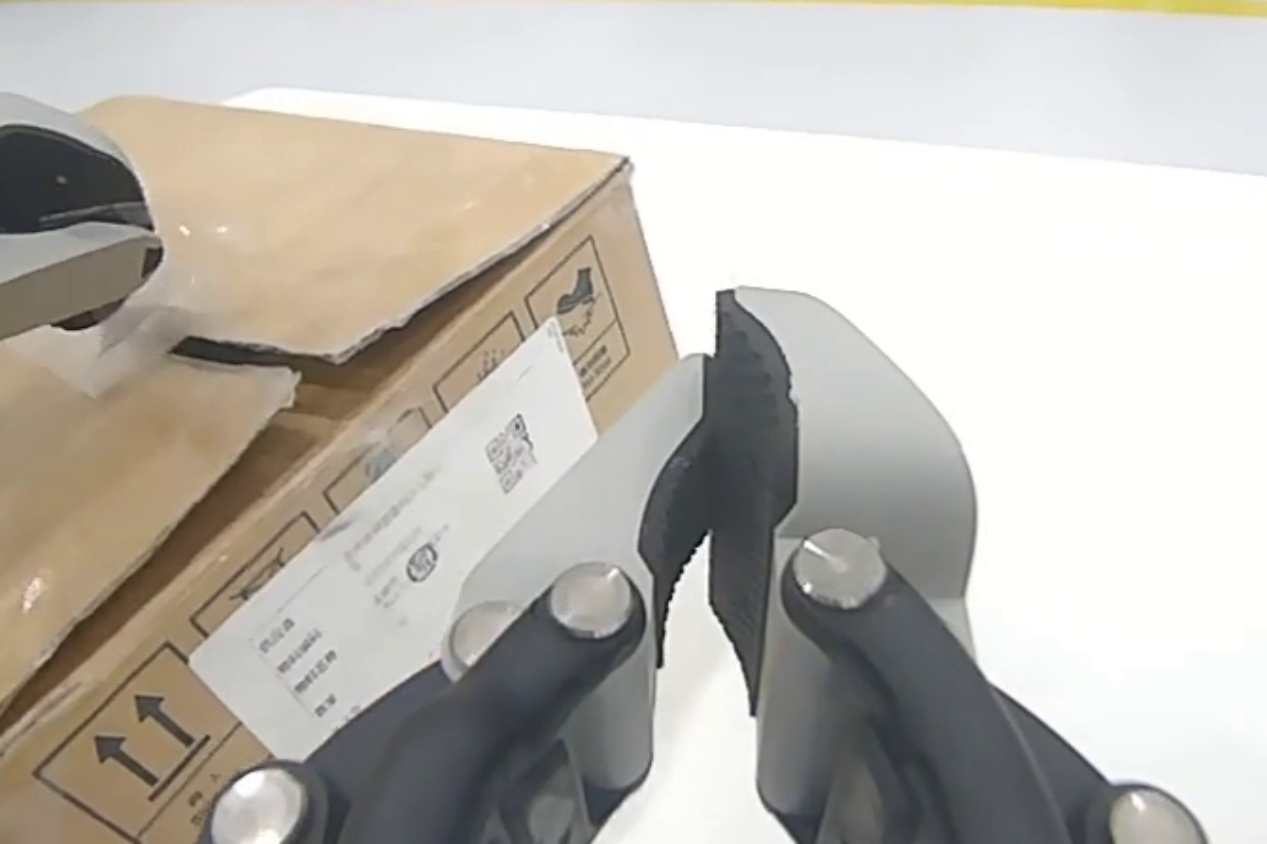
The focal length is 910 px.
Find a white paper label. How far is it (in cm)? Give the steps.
Position in the image: (382, 550)
Edge pixels: (242, 721), (584, 400)
Size in pixels = √((584 − 242)² + (721 − 400)²) = 469 px
Physical size ≈ 12.7 cm
Depth = focal length × physical size / size in pixels = 910 × 12.7 / 469 = 24.6 cm
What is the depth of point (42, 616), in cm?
18.0
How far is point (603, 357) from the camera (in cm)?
29.6
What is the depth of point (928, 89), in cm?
191.8
